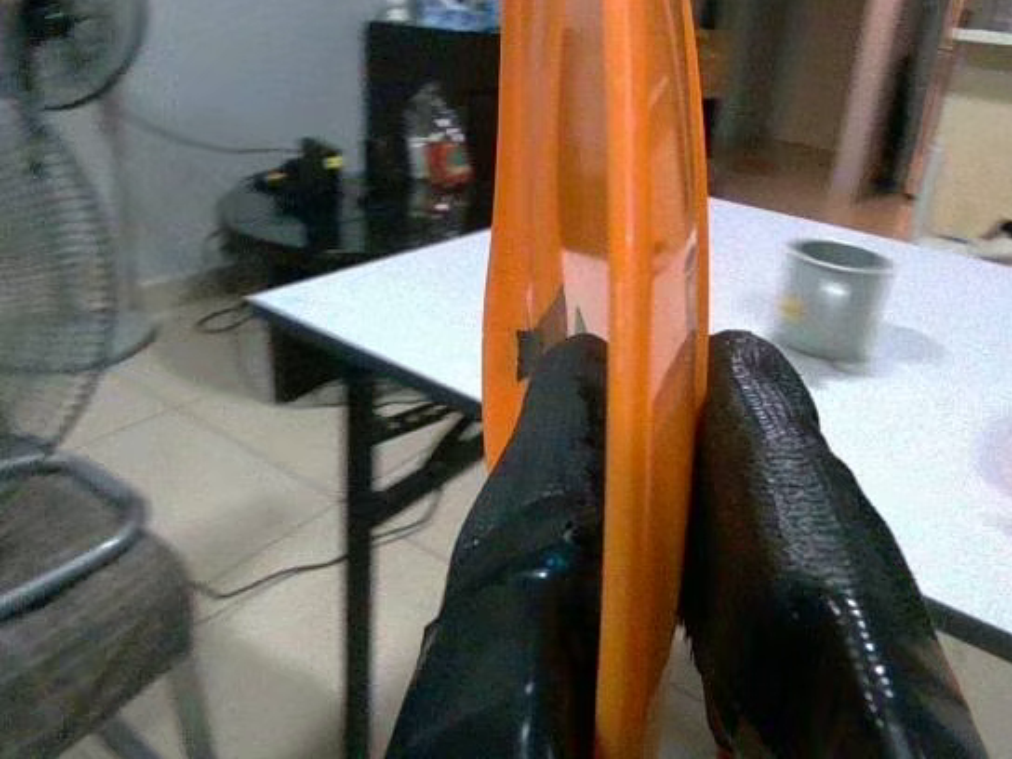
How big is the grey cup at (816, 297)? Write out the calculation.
Physical size: about 7.9 cm
Edges: (781, 288), (880, 313)
Size in the image = sqrt((880 - 781)^2 + (313 - 288)^2) = 102 px
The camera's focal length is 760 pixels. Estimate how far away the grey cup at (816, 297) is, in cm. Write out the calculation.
Distance = focal length * physical size / size in the image = 760 * 7.9 / 102 = 58.9 cm
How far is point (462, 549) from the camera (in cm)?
6.6
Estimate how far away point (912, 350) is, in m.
0.623
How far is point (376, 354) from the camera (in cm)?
52.7
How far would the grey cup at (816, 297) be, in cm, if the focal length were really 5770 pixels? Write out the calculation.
Distance = focal length * physical size / size in the image = 5770 * 7.9 / 102 = 446.9 cm
